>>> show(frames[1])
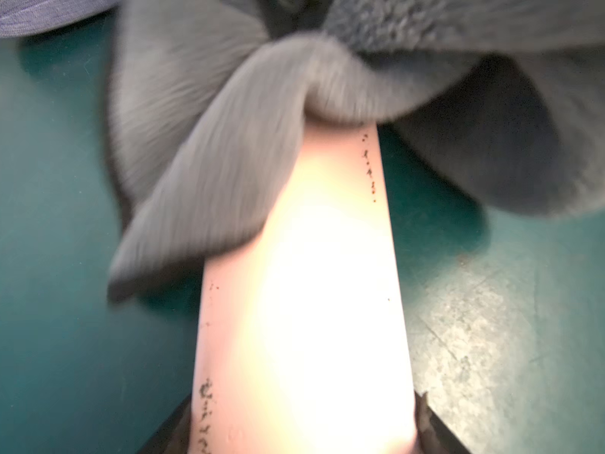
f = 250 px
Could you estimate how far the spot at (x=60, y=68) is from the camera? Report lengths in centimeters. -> 17.6
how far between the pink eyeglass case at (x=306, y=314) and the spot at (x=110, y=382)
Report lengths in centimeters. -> 9.5
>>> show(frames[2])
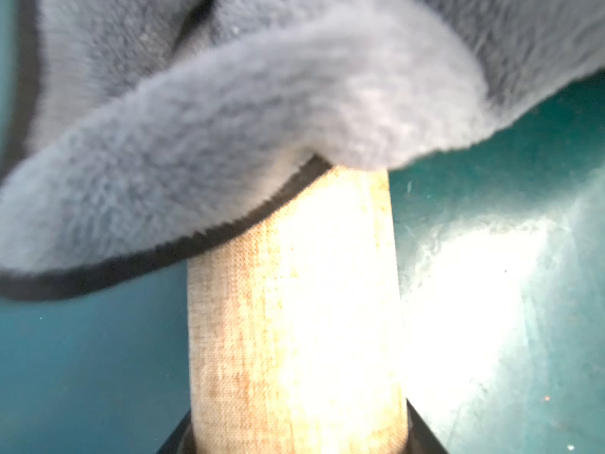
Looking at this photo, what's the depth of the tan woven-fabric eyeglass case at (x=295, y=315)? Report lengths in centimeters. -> 6.4
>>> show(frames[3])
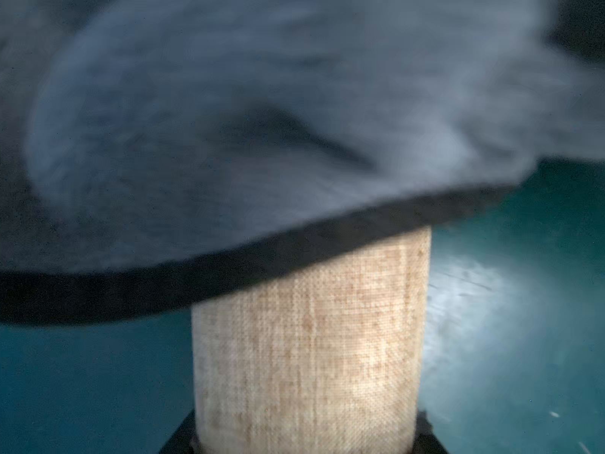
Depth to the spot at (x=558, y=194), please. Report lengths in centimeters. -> 9.4
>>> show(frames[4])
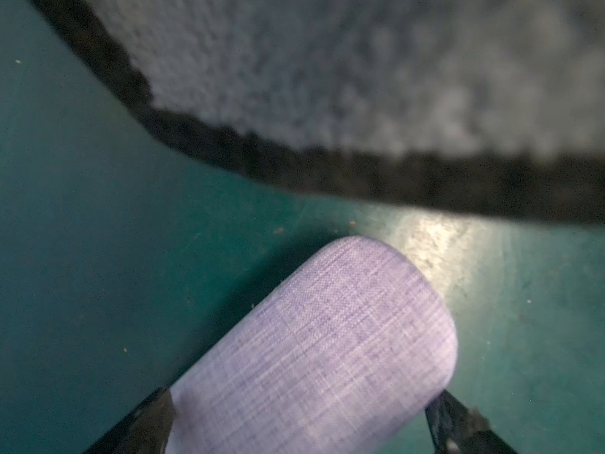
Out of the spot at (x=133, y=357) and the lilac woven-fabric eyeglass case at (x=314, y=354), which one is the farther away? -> spot at (x=133, y=357)
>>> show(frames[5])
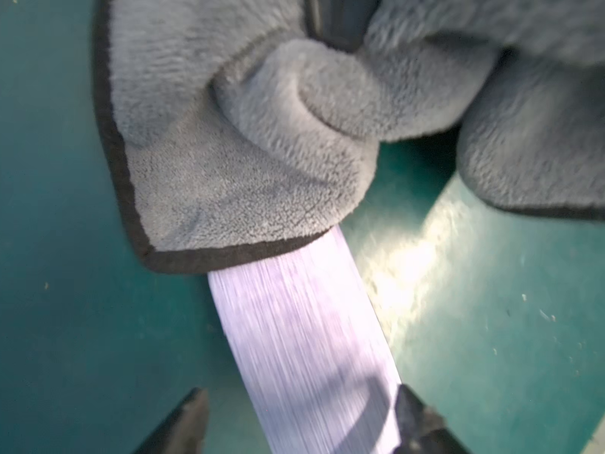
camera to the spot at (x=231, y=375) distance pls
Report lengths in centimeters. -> 13.1
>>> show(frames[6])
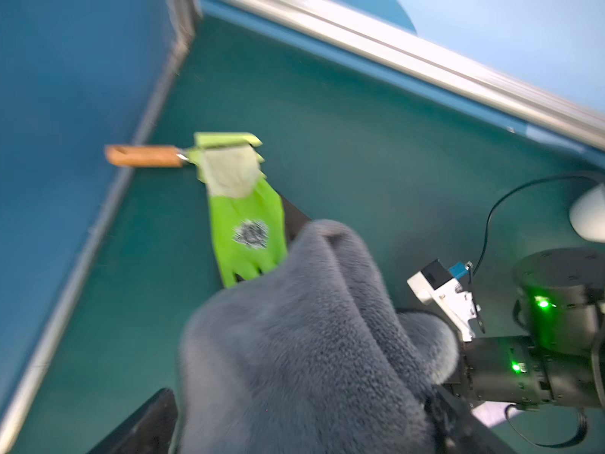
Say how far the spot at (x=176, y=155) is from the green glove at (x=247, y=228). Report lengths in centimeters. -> 13.3
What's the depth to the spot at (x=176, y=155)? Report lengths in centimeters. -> 33.8
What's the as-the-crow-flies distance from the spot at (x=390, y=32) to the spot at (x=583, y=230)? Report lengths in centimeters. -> 43.8
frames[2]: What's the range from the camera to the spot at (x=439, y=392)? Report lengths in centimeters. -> 10.2
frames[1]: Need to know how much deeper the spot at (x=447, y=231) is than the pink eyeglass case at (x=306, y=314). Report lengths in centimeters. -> 3.1
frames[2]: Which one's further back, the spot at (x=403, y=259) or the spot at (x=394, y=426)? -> spot at (x=403, y=259)
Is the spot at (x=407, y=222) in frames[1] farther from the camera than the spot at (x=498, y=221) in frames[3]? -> yes
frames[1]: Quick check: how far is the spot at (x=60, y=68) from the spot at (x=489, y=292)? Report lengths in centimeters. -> 28.7
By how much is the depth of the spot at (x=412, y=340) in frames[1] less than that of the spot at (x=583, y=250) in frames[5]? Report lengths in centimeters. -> 4.5
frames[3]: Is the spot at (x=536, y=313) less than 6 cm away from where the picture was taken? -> no
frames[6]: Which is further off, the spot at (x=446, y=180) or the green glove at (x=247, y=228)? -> spot at (x=446, y=180)
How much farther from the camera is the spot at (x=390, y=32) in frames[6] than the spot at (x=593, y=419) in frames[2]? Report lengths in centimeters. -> 29.7
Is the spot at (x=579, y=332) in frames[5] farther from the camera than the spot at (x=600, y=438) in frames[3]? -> yes
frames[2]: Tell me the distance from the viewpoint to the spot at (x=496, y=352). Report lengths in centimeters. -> 10.0
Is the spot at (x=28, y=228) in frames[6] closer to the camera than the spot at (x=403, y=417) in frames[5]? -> no
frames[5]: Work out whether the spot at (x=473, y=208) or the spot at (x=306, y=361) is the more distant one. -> spot at (x=473, y=208)
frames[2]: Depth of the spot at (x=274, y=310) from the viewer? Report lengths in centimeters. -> 6.4
